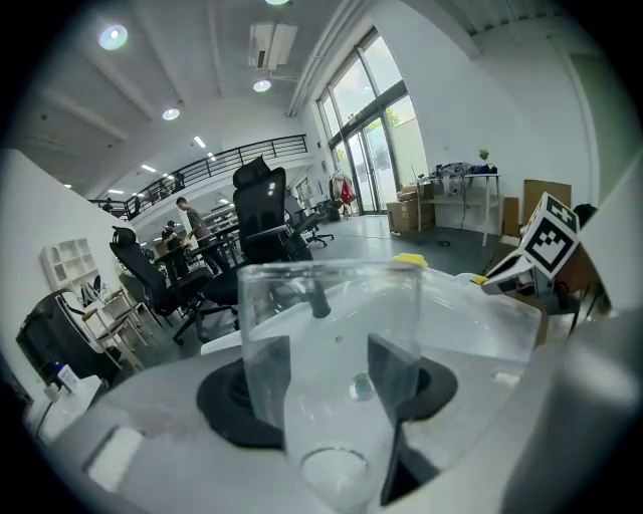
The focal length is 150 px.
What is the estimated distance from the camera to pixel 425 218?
6.808 feet

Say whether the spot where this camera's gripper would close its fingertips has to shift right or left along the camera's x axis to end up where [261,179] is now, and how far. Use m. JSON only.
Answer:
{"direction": "left", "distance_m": 0.452}

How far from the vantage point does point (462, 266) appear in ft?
3.536

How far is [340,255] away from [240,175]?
140.2 centimetres

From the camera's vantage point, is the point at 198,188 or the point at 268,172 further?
the point at 198,188

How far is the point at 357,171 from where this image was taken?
388.4 centimetres

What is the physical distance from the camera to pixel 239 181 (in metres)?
0.934

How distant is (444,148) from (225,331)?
3.383m

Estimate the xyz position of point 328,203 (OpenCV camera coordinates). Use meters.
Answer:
(0.031, -2.140, 5.243)

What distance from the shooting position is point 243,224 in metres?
1.013

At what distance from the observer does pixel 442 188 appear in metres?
1.769

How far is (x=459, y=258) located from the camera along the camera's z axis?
119.0 centimetres

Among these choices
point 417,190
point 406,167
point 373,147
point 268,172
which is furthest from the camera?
point 373,147

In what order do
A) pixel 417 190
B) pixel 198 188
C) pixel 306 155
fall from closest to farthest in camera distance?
1. pixel 417 190
2. pixel 198 188
3. pixel 306 155

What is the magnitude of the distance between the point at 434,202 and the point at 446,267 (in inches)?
53.23

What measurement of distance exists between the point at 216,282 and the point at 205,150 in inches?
241.61

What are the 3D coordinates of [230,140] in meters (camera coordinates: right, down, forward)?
(-3.357, -4.274, 3.880)

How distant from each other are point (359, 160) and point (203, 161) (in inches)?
205.89

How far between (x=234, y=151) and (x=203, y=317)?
225.91 inches

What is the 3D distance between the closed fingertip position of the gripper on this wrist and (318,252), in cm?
216.0

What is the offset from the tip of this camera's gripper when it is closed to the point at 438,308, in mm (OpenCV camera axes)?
(234, 47, 169)

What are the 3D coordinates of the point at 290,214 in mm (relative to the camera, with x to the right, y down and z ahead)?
(-598, -797, 2398)

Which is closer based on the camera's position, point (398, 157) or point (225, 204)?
point (398, 157)

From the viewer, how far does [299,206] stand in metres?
2.576

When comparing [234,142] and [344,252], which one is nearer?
[344,252]

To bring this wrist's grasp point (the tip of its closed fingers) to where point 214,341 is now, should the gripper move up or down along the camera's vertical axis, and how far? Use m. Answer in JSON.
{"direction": "down", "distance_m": 0.139}

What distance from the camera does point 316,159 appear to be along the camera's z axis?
4871 mm
